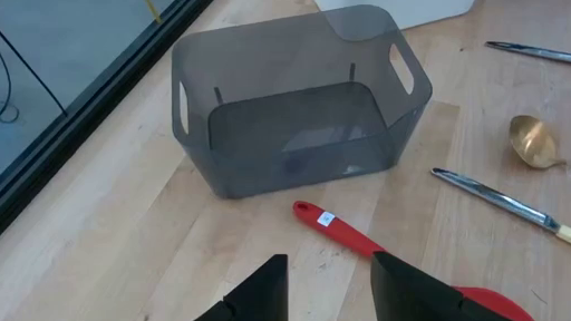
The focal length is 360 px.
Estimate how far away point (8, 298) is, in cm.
28.6
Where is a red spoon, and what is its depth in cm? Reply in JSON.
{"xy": [320, 220], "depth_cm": 29.2}
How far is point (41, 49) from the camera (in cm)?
191.6
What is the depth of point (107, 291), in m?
0.284
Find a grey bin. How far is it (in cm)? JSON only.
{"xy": [303, 115], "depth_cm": 36.8}
